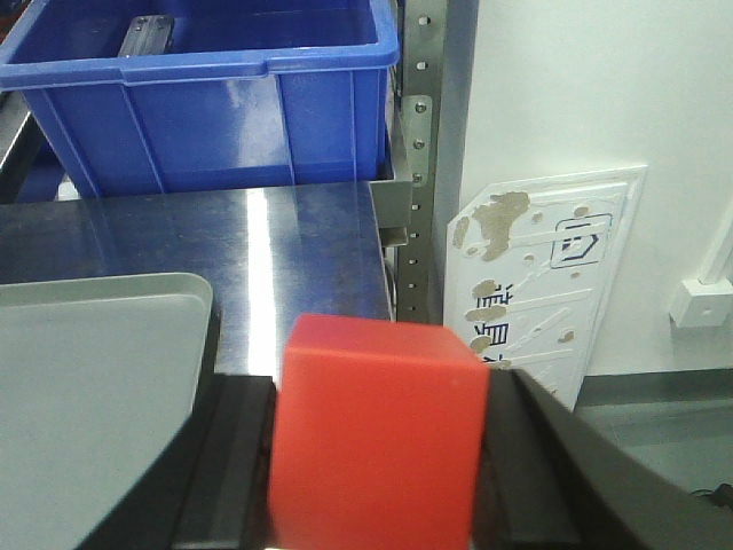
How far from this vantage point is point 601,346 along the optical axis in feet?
3.823

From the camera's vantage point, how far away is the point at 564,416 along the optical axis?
0.090 metres

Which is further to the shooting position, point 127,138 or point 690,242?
point 690,242

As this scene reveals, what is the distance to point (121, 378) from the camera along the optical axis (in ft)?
1.313

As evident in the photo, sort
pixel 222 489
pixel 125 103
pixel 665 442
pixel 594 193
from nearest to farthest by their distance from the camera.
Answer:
pixel 222 489, pixel 125 103, pixel 594 193, pixel 665 442

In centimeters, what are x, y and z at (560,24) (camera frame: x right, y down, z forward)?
(24.5, -29.4, 72.4)

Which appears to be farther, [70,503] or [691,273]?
[691,273]

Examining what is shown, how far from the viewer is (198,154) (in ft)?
1.815

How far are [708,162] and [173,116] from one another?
808 millimetres

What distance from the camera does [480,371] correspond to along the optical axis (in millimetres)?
87

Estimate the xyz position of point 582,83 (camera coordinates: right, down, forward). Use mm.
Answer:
(294, -237, 780)

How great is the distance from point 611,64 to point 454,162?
243 millimetres

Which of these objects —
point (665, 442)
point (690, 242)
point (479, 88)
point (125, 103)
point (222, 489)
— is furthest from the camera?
point (665, 442)

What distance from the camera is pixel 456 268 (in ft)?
3.089

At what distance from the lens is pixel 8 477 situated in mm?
351

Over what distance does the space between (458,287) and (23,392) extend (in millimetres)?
694

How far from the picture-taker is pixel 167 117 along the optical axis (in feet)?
1.707

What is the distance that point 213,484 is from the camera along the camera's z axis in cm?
7.8

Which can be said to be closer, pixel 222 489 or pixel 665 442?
pixel 222 489

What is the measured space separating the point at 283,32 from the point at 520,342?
691 millimetres

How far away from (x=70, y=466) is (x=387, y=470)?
33.8cm

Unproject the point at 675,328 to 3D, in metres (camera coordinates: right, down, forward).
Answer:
(0.625, 0.147, 1.160)

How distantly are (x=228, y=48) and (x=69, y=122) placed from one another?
339 mm
